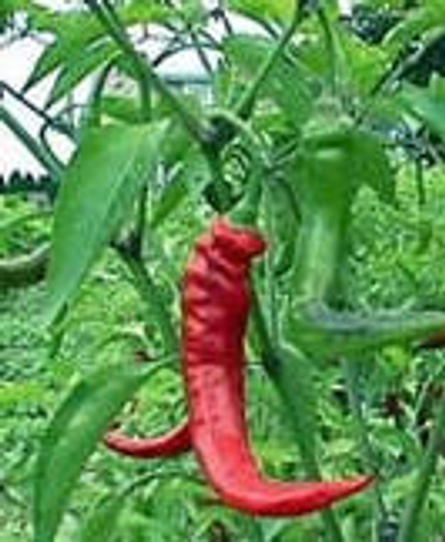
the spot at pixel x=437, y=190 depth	189 cm
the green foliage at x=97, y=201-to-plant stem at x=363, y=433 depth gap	29 cm
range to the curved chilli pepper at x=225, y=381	125 cm
